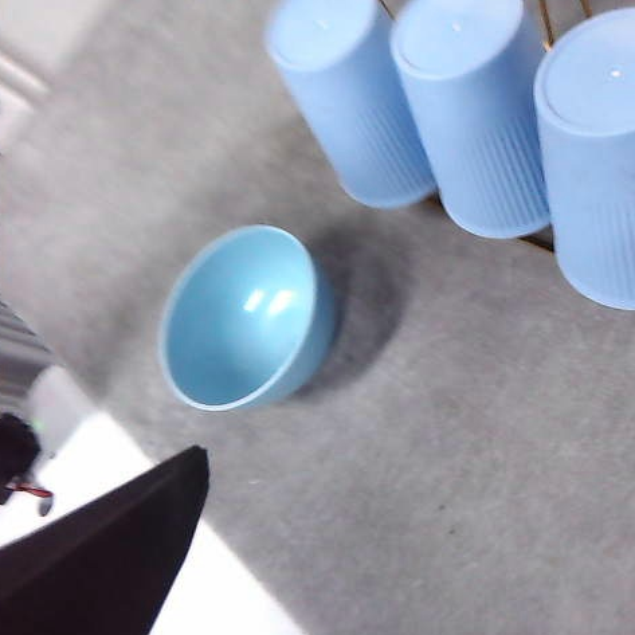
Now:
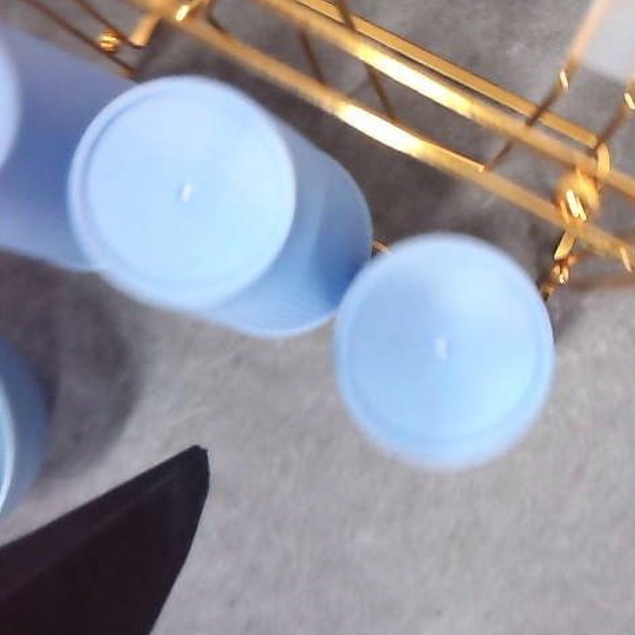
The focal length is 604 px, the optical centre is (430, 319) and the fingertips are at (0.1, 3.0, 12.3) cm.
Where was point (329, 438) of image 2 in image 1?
[542, 358]
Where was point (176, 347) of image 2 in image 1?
[429, 288]
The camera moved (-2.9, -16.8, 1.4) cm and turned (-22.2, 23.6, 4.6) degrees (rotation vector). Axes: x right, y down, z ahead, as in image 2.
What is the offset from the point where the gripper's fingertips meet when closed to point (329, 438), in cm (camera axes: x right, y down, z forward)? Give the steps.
In image 1: (542, 358)
Lens distortion: small
Without the rotation = (542, 358) rotated by (22.2, -23.6, -4.6) degrees = (278, 113)
Disparity in y = 113 - 438 = -325 px
Pixels from centre = 113 - 319 = -206 px
Depth = (focal length * move down - pixels from centre * move ahead) / disparity = (604 * (-16.8) - (-206) * 1.4) / (-325) = (-10147.2 - (-288.4)) / (-325) = -9858.8 / (-325) = 30.3 cm
Right of the camera = (x - centre x) * depth / focal length = (329 - 430) * 30.3 / 604 = -5.1 cm
Down from the camera = (y - centre y) * depth / focal length = (438 - 319) * 30.3 / 604 = 6.0 cm
Offset = (right, down, depth) - fingertips = (-5.1, 6.0, 30.3) - (0.1, 3.0, 12.3) = (-5.2, 3.0, 18.0) cm
Would closing now pinch that exact spot? no
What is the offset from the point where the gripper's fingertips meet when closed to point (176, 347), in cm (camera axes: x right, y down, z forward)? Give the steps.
In image 1: (429, 288)
Lens distortion: small
Without the rotation = (429, 288) rotated by (22.2, -23.6, -4.6) degrees = (132, 27)
Disparity in y = 27 - 347 = -320 px
Pixels from centre = 27 - 319 = -292 px
Depth = (focal length * move down - pixels from centre * move ahead) / disparity = (604 * (-16.8) - (-292) * 1.4) / (-320) = (-10147.2 - (-408.8)) / (-320) = -9738.4 / (-320) = 30.4 cm
Right of the camera = (x - centre x) * depth / focal length = (176 - 430) * 30.4 / 604 = -12.8 cm
Down from the camera = (y - centre y) * depth / focal length = (347 - 319) * 30.4 / 604 = 1.4 cm
Offset = (right, down, depth) - fingertips = (-12.8, 1.4, 30.4) - (0.1, 3.0, 12.3) = (-12.9, -1.6, 18.1) cm
Would closing now pinch that exact spot? no
